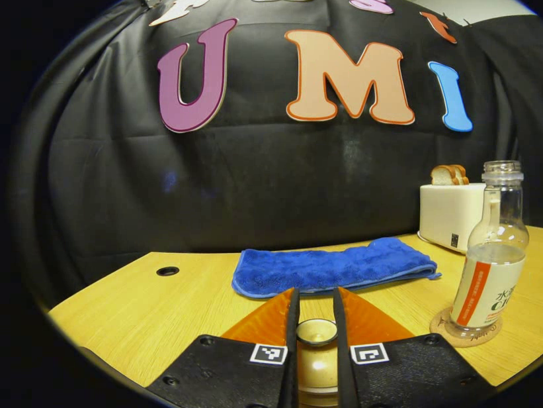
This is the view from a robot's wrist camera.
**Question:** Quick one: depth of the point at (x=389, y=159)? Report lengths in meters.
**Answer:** Somewhere near 0.445 meters.

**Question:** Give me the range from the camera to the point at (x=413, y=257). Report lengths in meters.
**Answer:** It's about 0.266 meters away.

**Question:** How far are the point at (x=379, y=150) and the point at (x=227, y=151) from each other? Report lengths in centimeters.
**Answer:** About 36.1 centimeters apart.

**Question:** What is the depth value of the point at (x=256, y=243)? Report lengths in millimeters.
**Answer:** Around 522 millimeters.

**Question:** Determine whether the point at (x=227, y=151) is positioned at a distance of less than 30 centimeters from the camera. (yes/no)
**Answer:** No.

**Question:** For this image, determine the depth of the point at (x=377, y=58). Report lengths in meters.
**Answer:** Estimated at 0.384 meters.

